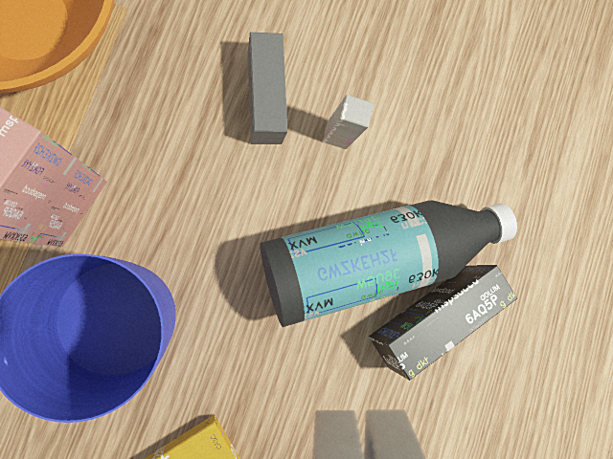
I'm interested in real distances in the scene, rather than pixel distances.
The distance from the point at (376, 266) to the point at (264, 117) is 13 cm.
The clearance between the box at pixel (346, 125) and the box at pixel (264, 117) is 3 cm.
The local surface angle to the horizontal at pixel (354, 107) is 0 deg.
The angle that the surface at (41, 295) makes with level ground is 88 deg.
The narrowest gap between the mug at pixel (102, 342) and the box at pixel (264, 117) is 12 cm.
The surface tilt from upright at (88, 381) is 3 deg.
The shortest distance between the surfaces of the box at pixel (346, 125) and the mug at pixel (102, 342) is 16 cm.
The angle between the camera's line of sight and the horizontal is 78 deg.
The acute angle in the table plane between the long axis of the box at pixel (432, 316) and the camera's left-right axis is 33 deg.
